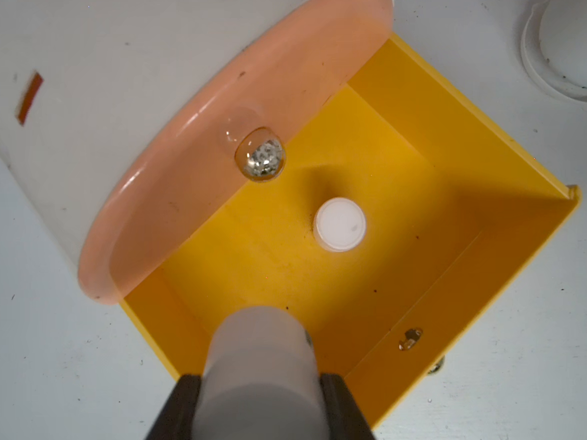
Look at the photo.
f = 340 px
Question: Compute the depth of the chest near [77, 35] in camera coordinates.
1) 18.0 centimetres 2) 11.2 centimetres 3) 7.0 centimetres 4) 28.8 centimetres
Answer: 2) 11.2 centimetres

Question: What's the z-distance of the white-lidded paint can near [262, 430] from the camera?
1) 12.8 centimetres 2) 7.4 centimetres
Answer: 2) 7.4 centimetres

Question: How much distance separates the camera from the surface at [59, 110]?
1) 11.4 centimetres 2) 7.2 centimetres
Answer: 1) 11.4 centimetres

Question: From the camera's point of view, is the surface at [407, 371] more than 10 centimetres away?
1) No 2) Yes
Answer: 2) Yes

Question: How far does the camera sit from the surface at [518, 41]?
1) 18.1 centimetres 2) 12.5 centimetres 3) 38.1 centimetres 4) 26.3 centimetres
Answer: 3) 38.1 centimetres

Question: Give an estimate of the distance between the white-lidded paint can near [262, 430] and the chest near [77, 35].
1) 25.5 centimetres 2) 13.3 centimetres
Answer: 2) 13.3 centimetres

